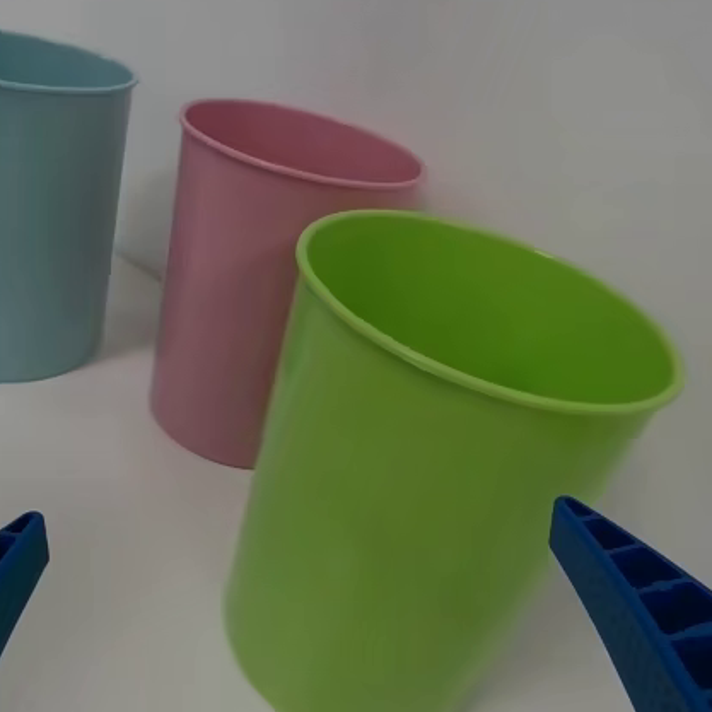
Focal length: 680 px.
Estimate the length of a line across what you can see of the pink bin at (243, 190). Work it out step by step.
Physical size ≈ 26.4 cm
Edge pixels: (222, 461), (309, 113)
Size in pixels = √((309 − 222)² + (461 − 113)²) = 359 px
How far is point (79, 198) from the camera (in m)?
0.457
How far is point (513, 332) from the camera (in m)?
0.354
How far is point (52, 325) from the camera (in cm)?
49.4
